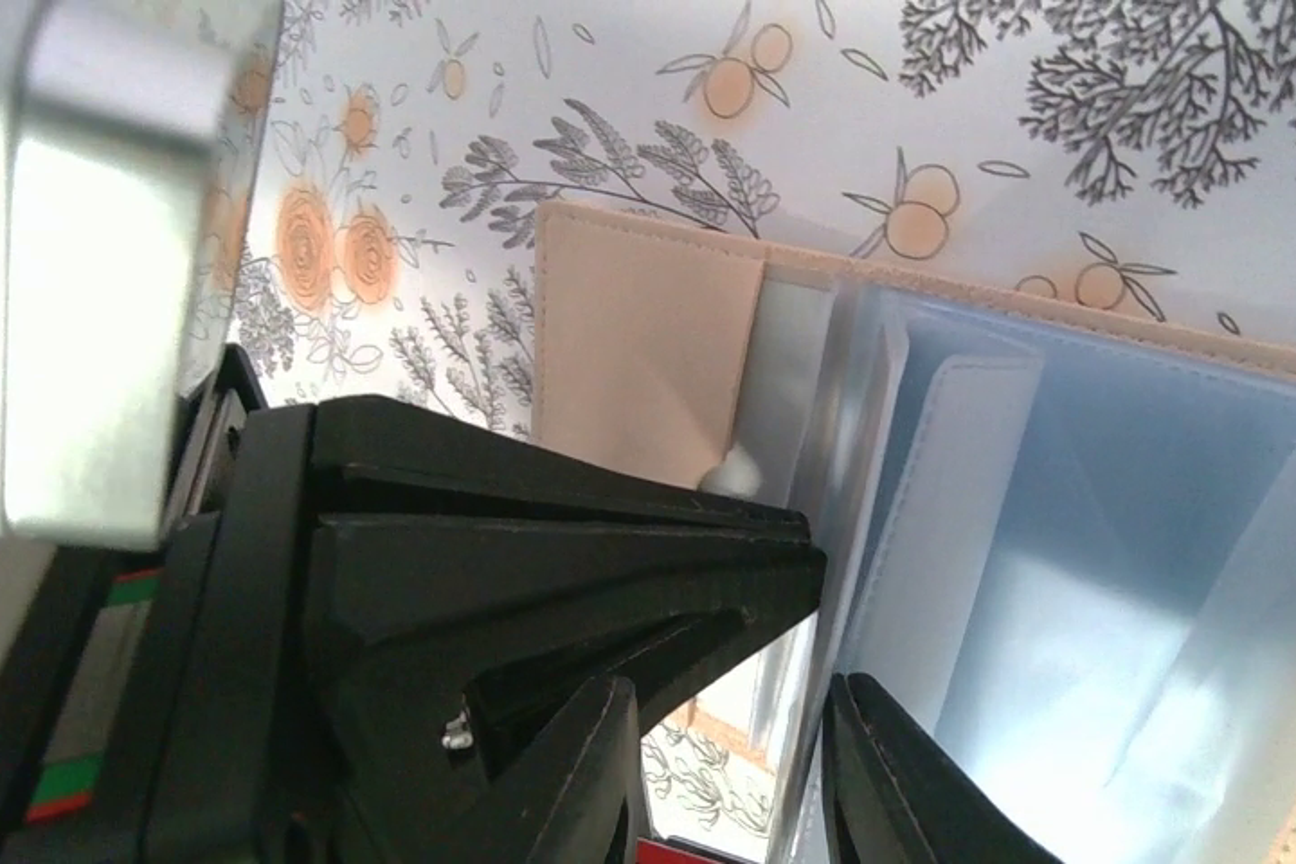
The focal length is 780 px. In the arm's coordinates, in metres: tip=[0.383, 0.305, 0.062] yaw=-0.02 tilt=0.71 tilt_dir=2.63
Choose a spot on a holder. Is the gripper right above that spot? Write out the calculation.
Holder: pixel (654, 342)
Going straight down, the gripper lands at: (873, 630)
Gap right in the image ≈ -0.058 m
Gap up in the image ≈ 0.045 m
Image right, in the arm's axes = (cos(yaw), sin(yaw)) = (cos(-0.02), sin(-0.02)) = (1.000, -0.020)
Image up, in the arm's axes = (-sin(yaw), cos(yaw)) = (0.020, 1.000)
Move = gap right · image right + gap up · image up = -0.058 · (1.000, -0.020) + 0.045 · (0.020, 1.000) = (-0.057, 0.046) m
Goal = tip + move = (0.383, 0.305) + (-0.057, 0.046) = (0.326, 0.351) m
Length of the move = √((-0.057)² + 0.046²) = 0.073 m
Lined up (within 0.02 m)? 0.073 ≥ 0.02, so no
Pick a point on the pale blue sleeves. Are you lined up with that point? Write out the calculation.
Pale blue sleeves: pixel (1111, 522)
Going straight down, the gripper lands at: (873, 630)
Gap right in the image ≈ 0.032 m
Gap up in the image ≈ 0.019 m
Image right, in the arm's axes = (cos(yaw), sin(yaw)) = (cos(-0.02), sin(-0.02)) = (1.000, -0.020)
Image up, in the arm's axes = (-sin(yaw), cos(yaw)) = (0.020, 1.000)
Move = gap right · image right + gap up · image up = 0.032 · (1.000, -0.020) + 0.019 · (0.020, 1.000) = (0.032, 0.018) m
Goal = tip + move = (0.383, 0.305) + (0.032, 0.018) = (0.415, 0.323) m
Length of the move = √(0.032² + 0.018²) = 0.037 m
Lined up (within 0.02 m)? 0.037 ≥ 0.02, so no
